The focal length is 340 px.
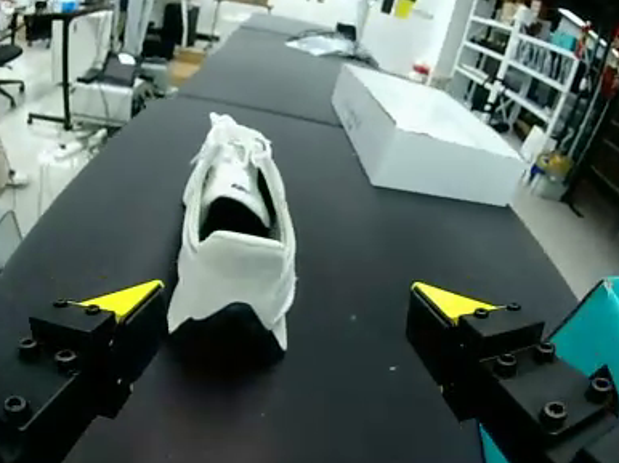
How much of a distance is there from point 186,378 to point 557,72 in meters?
3.806

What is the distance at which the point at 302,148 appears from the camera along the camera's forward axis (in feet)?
1.776

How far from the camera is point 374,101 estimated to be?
1.707ft

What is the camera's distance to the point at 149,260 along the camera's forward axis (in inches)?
11.37

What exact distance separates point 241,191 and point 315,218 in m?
0.159

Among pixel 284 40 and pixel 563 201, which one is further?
pixel 563 201

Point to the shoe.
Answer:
(233, 229)

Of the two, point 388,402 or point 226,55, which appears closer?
point 388,402

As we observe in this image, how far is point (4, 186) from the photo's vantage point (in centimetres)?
116.6

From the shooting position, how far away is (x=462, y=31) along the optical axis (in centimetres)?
392.2

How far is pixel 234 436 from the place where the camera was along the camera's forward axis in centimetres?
19.6

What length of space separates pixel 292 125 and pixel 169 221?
350 millimetres

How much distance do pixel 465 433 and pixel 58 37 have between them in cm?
317.3

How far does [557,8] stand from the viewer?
283.6cm

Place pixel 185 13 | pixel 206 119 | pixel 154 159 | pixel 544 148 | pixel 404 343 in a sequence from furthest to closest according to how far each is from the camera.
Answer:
pixel 185 13 > pixel 544 148 > pixel 206 119 > pixel 154 159 > pixel 404 343

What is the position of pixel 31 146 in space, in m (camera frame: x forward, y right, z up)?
(1.452, -1.627, 0.415)

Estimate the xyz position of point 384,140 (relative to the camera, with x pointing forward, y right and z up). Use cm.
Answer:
(47.7, 11.0, 13.1)

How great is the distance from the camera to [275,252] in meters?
0.191
